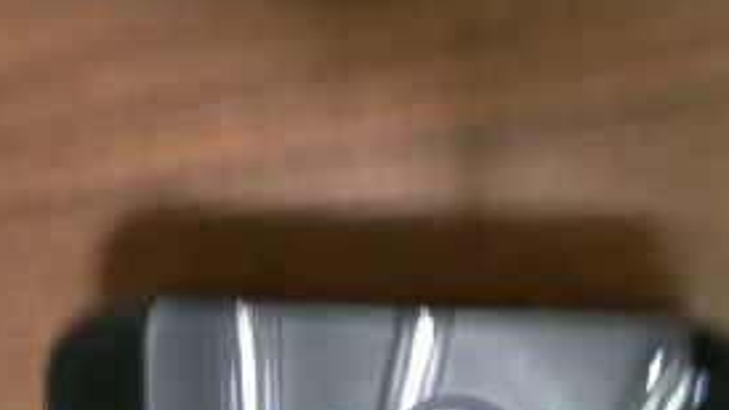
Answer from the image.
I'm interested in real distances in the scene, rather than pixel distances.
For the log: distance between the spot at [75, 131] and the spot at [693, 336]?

19.2 centimeters

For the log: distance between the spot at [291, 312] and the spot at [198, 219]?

3.9 centimeters

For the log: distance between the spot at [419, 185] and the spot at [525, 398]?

7.0 centimeters

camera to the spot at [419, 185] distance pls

25.5 centimeters

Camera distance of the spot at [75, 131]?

26.8 centimeters

